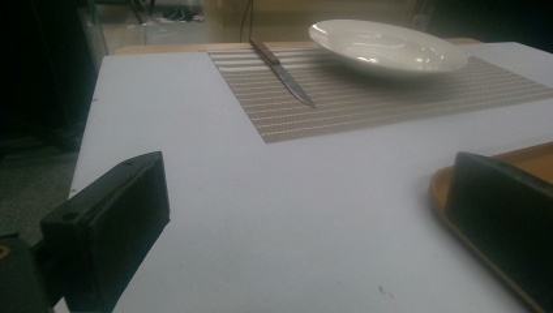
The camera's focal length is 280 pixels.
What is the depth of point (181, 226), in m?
0.17
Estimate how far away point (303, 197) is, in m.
0.19
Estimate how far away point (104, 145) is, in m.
0.22
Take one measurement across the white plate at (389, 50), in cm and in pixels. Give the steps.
True size ~ 19.8 cm
Edge pixels: (311, 37), (466, 63)
Apparent size = sqrt((466 - 311)**2 + (63 - 37)**2) = 157 px
